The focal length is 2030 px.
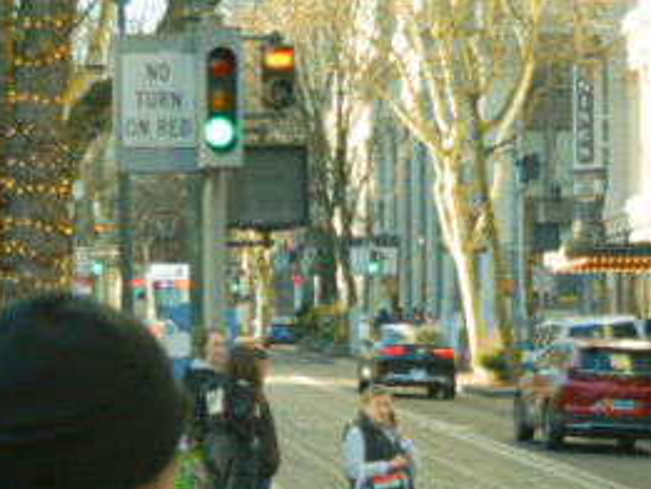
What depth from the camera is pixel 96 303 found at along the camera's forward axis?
210 centimetres

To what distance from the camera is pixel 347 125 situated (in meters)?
64.8

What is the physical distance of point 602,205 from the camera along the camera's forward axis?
221 feet

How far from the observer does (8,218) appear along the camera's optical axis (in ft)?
66.4

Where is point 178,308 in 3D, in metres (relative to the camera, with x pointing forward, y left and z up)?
(58.03, 4.19, -1.82)

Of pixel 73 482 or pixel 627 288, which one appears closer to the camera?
pixel 73 482

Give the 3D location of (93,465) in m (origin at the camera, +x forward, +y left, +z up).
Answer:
(1.99, 0.23, -0.22)

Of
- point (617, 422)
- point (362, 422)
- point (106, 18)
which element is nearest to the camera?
point (362, 422)

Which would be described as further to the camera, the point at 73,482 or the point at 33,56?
the point at 33,56

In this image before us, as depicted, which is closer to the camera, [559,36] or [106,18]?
[106,18]

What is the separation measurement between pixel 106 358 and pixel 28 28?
18142 millimetres

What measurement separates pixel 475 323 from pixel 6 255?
32.7 m

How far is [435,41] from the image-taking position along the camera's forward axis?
4839 cm

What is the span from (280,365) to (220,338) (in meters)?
49.3

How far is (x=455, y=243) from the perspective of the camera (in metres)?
49.0

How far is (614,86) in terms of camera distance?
211 ft

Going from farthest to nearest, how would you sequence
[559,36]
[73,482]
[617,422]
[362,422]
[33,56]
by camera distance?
[559,36], [617,422], [33,56], [362,422], [73,482]

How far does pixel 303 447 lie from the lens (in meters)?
30.3

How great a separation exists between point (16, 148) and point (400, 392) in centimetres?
2587

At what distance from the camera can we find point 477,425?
3571 centimetres

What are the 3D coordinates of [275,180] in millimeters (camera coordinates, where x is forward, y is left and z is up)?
(15758, 384, 489)

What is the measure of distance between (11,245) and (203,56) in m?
5.59

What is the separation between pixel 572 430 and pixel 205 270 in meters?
14.7
